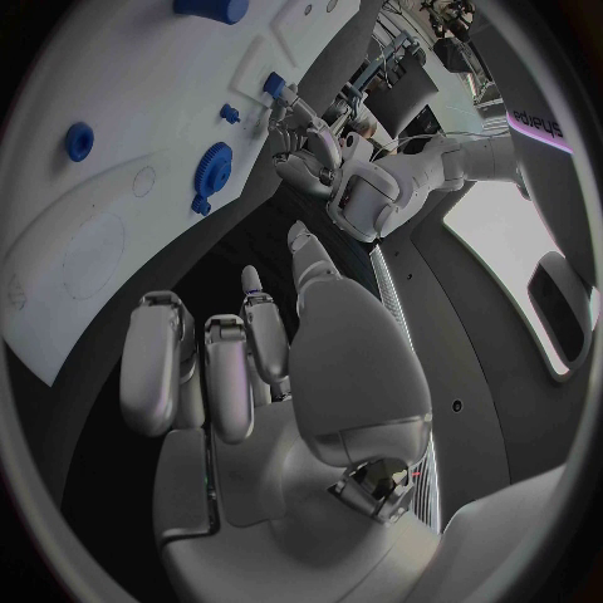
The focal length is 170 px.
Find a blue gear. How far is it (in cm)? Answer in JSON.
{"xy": [214, 168], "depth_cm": 16.6}
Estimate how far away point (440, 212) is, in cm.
168.1
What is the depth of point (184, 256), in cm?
26.3
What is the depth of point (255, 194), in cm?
43.4
